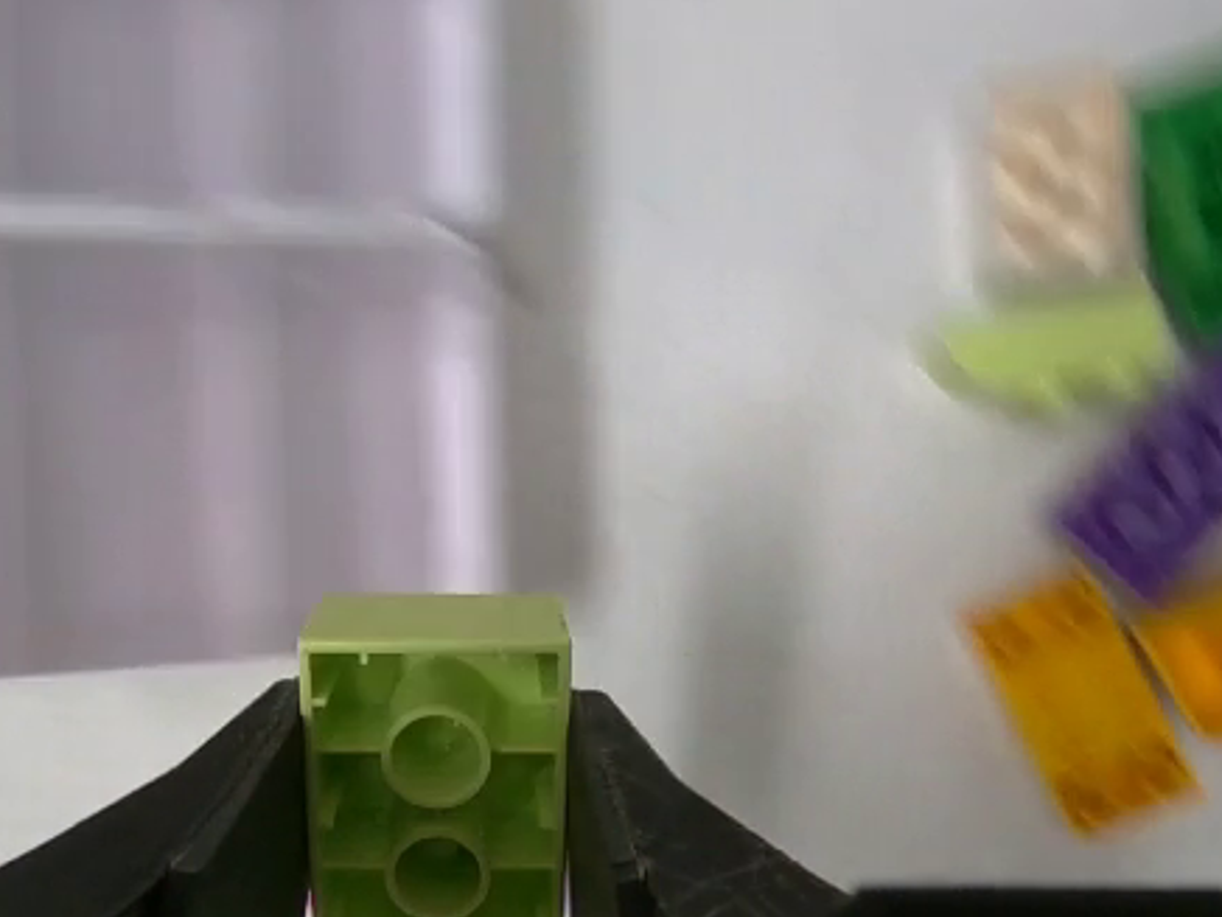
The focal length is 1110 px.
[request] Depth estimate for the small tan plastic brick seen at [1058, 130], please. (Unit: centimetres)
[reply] 26.6 centimetres
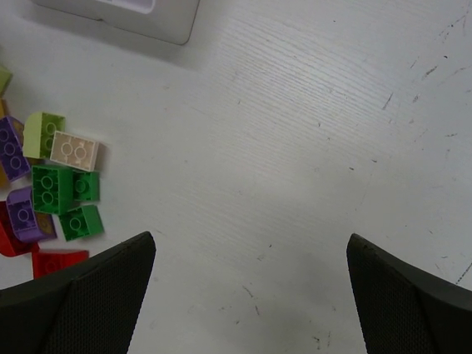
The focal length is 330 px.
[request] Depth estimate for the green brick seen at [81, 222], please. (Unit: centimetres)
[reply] 34.0 centimetres
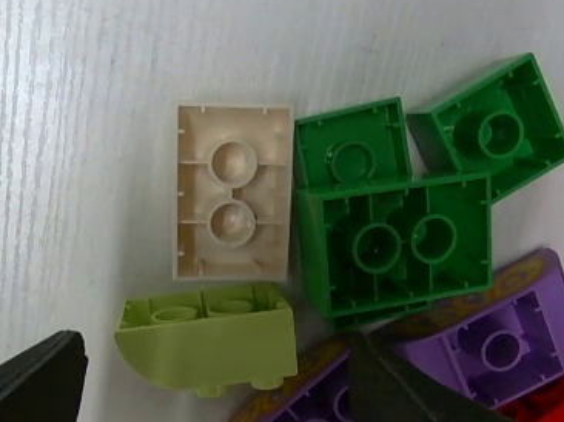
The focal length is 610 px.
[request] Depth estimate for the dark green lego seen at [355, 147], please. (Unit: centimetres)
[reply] 17.5 centimetres
